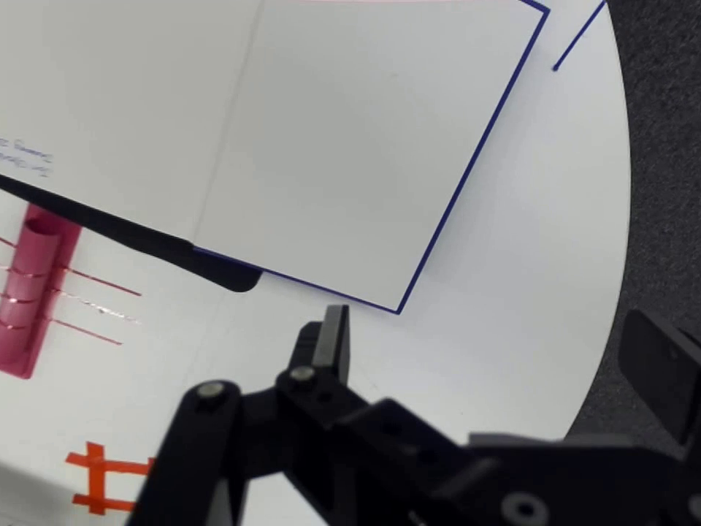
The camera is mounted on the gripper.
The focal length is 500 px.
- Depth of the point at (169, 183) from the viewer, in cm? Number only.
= 40.6
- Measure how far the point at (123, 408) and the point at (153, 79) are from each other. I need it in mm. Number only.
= 331
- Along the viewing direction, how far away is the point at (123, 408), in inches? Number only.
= 20.7
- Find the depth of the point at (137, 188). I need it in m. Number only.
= 0.409
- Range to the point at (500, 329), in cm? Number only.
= 47.7
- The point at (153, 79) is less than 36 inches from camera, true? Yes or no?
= yes
